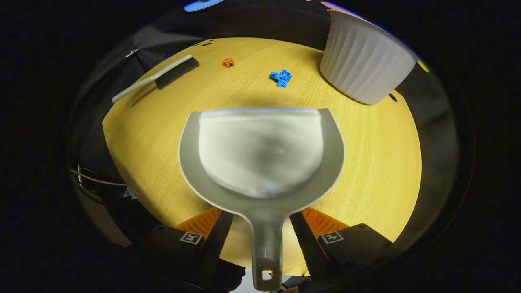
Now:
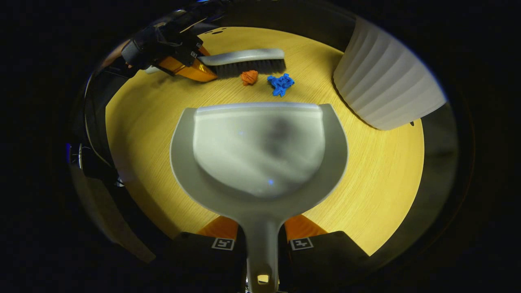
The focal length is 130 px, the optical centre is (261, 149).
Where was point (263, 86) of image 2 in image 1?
[267, 81]
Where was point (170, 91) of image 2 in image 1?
[179, 93]
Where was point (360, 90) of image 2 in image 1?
[344, 74]
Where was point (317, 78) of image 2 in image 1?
[308, 72]
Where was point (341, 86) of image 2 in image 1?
[328, 74]
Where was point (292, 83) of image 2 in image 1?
[290, 76]
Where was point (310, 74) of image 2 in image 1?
[301, 70]
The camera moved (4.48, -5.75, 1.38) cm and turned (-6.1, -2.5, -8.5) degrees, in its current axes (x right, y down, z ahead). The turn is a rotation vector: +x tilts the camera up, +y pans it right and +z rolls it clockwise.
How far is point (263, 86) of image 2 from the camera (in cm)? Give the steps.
Match in image 1: (267, 81)
Lens distortion: too large to triangulate
Depth by eye ≈ 21.1 cm
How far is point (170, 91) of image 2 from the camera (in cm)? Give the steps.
Match in image 1: (179, 93)
Lens distortion: too large to triangulate
Depth by eye ≈ 21.5 cm
